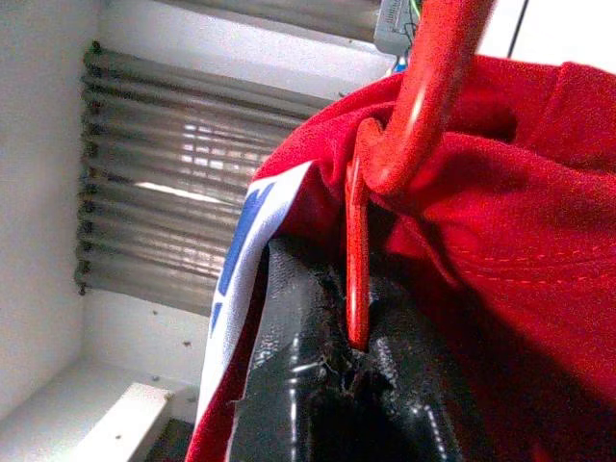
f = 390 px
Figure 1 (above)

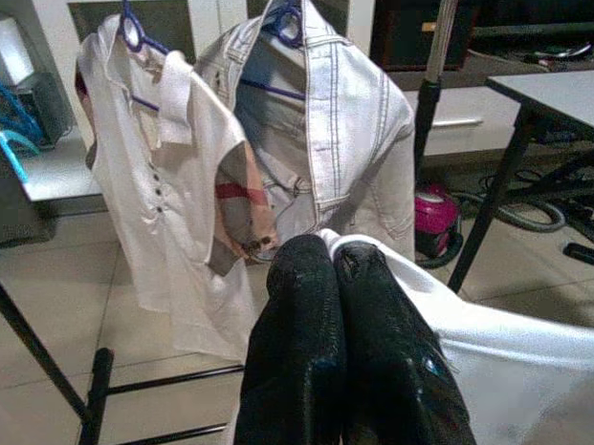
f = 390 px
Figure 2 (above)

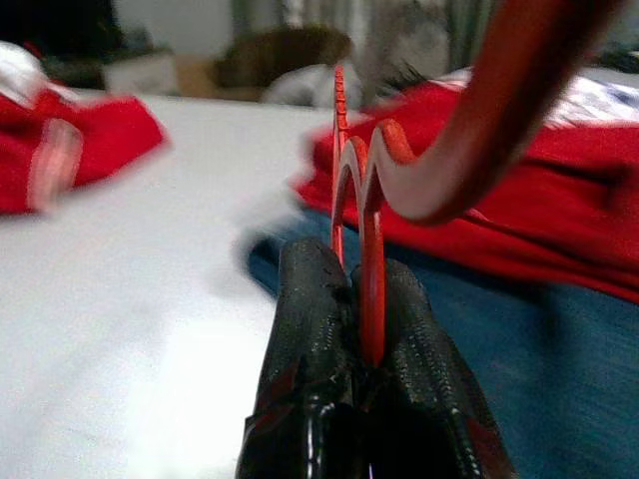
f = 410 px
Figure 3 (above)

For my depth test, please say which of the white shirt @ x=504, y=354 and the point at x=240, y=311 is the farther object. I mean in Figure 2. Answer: Comparing how far the white shirt @ x=504, y=354 and the point at x=240, y=311 are from the camera, the farther is the point at x=240, y=311.
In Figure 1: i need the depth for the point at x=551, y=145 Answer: The camera sees the point at x=551, y=145 at a depth of 84 mm.
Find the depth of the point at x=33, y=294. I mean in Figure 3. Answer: The z-distance from the camera to the point at x=33, y=294 is 299 mm.
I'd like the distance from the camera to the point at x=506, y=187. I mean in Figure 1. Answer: The point at x=506, y=187 is at a depth of 68 mm.
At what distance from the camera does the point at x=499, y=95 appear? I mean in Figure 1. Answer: The point at x=499, y=95 lies at roughly 87 mm from the camera.
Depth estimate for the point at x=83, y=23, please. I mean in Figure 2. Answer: From where the picture was taken, the point at x=83, y=23 is about 778 mm away.
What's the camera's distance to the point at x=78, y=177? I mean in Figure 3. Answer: The range from the camera to the point at x=78, y=177 is 425 mm.
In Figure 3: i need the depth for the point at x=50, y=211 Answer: The point at x=50, y=211 is at a depth of 398 mm.
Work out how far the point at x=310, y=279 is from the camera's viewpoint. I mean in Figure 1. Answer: The depth at the point at x=310, y=279 is 71 mm.
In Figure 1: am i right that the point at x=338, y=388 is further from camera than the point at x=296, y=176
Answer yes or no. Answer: no
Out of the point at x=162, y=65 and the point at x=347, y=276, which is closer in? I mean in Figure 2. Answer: Between the point at x=162, y=65 and the point at x=347, y=276, the one more in the foreground is the point at x=347, y=276.
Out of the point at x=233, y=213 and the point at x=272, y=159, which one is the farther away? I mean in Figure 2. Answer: Ranking the point at x=233, y=213 and the point at x=272, y=159 by depth, the farther comes out as the point at x=272, y=159.
